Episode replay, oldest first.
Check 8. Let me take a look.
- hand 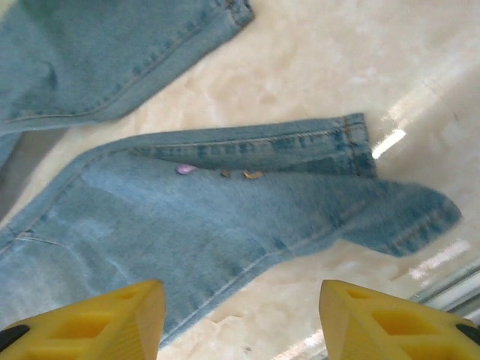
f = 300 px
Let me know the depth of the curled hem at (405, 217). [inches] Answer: Approximately 8.0 inches
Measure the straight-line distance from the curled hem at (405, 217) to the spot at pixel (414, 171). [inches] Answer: Approximately 1.5 inches
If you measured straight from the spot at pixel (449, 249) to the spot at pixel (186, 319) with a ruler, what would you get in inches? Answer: Approximately 9.0 inches
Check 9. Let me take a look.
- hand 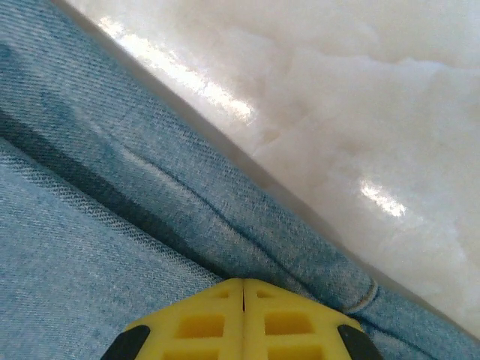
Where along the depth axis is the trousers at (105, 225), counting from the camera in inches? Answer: Approximately 3.5 inches
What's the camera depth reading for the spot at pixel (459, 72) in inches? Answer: Approximately 3.0 inches
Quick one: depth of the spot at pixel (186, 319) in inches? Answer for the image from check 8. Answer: Approximately 11.0 inches
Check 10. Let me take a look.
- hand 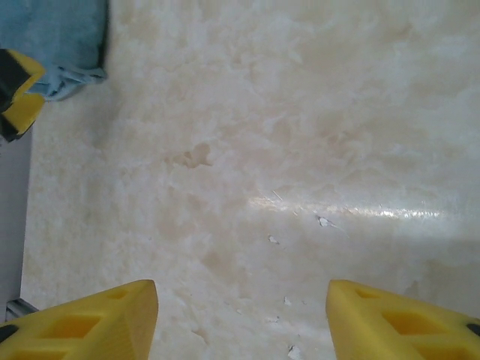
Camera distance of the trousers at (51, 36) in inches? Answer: Approximately 20.4 inches
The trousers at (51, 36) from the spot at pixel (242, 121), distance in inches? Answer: Approximately 17.7 inches
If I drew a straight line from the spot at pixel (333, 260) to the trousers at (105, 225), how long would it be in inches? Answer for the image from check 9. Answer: Approximately 2.8 inches
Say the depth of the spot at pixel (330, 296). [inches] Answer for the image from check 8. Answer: Approximately 3.3 inches
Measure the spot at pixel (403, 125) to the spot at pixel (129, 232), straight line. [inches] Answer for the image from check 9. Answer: Approximately 3.4 inches
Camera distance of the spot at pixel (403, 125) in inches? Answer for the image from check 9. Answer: Approximately 3.2 inches
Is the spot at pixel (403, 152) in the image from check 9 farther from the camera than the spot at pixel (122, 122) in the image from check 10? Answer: No
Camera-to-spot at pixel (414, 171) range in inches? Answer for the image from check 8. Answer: Approximately 8.5 inches
